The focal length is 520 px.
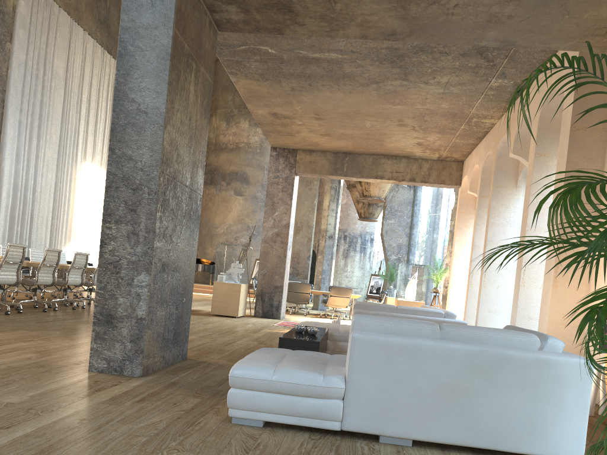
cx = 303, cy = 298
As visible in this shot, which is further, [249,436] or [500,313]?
[500,313]

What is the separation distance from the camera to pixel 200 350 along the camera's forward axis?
589 cm

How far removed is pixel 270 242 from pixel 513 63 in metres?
6.49

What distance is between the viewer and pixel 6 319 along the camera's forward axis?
22.5 ft

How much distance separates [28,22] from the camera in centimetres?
1488

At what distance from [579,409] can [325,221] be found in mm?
15228

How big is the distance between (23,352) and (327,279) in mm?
13688

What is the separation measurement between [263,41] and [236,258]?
38.3 metres

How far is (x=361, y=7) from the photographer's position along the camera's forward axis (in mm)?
4443

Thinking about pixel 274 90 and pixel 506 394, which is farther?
pixel 274 90

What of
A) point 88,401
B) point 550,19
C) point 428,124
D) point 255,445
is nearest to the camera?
point 255,445

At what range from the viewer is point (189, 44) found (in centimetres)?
441

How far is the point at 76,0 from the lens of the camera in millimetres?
17380

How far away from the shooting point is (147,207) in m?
4.09

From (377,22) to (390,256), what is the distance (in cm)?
1345

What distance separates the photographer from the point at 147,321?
4.14 m

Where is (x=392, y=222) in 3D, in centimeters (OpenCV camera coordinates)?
(306, -259, 1785)

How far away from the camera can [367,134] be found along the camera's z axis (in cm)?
1001

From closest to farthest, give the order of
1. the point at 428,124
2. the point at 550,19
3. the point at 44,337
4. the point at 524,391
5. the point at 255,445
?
the point at 255,445
the point at 524,391
the point at 550,19
the point at 44,337
the point at 428,124

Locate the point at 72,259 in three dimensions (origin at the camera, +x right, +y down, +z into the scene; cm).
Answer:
(-817, -137, 1839)

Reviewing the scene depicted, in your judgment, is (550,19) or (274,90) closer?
(550,19)

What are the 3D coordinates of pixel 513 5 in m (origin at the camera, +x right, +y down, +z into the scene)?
(1.68, -2.35, 4.17)

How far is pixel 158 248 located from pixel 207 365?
133 cm
